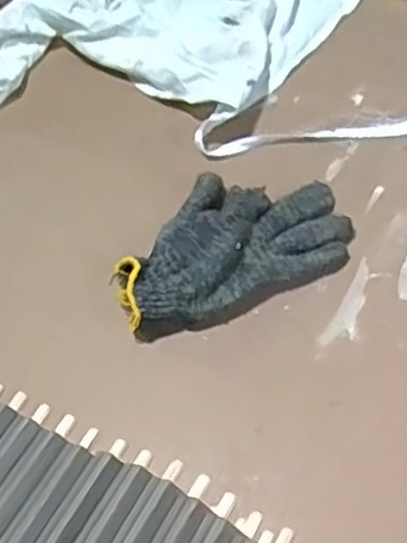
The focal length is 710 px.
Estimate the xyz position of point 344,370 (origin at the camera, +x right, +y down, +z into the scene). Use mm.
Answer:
(101, 71, 503)

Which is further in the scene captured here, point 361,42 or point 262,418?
point 361,42

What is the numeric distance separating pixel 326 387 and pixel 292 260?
10.9 centimetres

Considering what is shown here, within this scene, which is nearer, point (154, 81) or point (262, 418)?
point (262, 418)

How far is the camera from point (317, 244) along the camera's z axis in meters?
0.560

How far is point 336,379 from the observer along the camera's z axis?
499 millimetres

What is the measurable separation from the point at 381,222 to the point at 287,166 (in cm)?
9.8

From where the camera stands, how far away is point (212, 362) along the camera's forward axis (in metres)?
0.530

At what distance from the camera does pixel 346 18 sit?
753 millimetres

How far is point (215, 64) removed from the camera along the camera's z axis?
707 millimetres

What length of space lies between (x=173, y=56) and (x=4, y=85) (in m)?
0.170

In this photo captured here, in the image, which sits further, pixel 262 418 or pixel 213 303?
pixel 213 303

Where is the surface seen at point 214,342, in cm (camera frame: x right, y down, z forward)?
(0.9, 5.4, 54.0)

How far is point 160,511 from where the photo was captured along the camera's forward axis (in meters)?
0.357

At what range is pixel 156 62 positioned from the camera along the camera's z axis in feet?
2.339

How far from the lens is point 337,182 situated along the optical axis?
61.5cm

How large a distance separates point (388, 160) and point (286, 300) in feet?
0.562

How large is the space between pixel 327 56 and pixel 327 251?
0.836 feet

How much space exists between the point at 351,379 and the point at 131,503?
0.202 m

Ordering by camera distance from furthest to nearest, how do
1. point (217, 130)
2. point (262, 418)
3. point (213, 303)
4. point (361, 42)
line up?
point (361, 42), point (217, 130), point (213, 303), point (262, 418)

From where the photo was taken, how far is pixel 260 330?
538mm

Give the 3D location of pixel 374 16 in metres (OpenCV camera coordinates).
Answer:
(0.175, -0.257, 0.753)

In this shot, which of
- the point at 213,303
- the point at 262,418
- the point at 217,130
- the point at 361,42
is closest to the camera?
the point at 262,418
